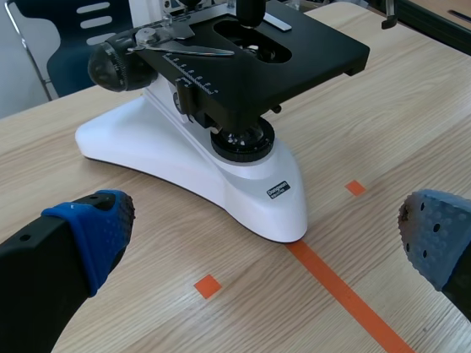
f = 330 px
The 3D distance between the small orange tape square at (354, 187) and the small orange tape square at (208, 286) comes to 8.5in.
